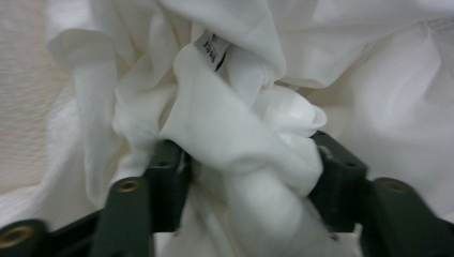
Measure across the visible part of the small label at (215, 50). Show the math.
Actual size ~ 1.1 cm
Opposite edges: (201, 36), (223, 58)
Apparent size = sqrt((223 - 201)**2 + (58 - 36)**2) = 31 px
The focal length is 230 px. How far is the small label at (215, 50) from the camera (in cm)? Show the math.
Distance = focal length * actual size / apparent size = 230 * 1.1 / 31 = 8.2 cm
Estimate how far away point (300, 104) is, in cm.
9.3
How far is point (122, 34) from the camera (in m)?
0.090
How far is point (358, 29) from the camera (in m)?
0.088
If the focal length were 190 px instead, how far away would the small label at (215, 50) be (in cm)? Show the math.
Distance = focal length * actual size / apparent size = 190 * 1.1 / 31 = 6.7 cm
